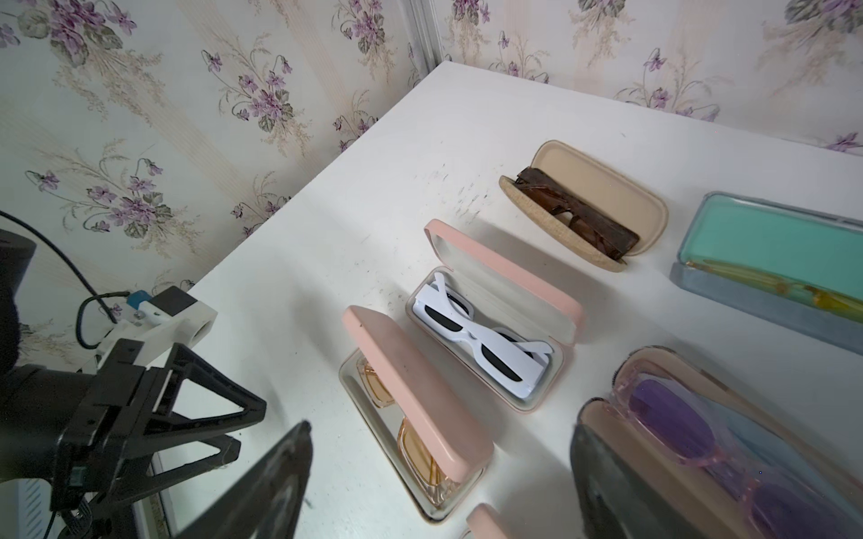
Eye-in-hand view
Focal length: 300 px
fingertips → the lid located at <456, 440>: 0.13 m
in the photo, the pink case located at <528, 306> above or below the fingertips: above
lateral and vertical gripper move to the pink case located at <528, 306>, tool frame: 0.08 m right; 0.06 m down
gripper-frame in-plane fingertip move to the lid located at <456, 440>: 0.02 m right; 0.11 m down
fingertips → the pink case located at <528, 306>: 0.19 m
